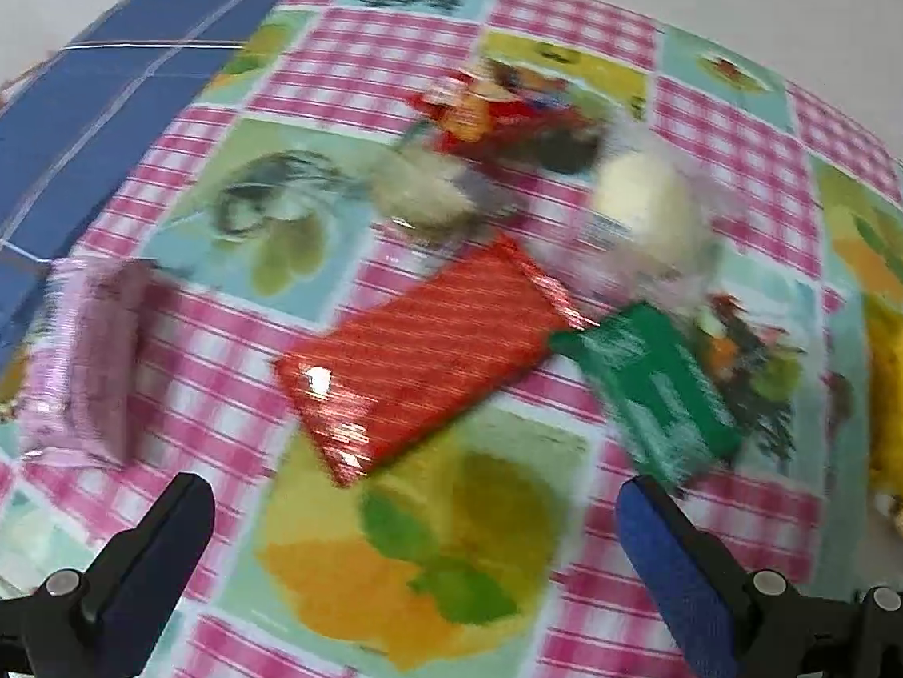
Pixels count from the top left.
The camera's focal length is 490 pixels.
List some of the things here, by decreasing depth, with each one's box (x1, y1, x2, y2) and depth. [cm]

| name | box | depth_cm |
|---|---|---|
| clear plastic wrapped bun | [370, 143, 517, 246] | 21.3 |
| red snack packet | [410, 69, 546, 158] | 20.2 |
| red foil snack bar | [410, 59, 606, 173] | 20.1 |
| red snack packet | [274, 235, 586, 486] | 18.5 |
| clear plastic wrapped bun | [570, 117, 742, 316] | 18.4 |
| pink snack packet | [18, 257, 151, 468] | 16.3 |
| green snack packet | [549, 303, 742, 491] | 15.9 |

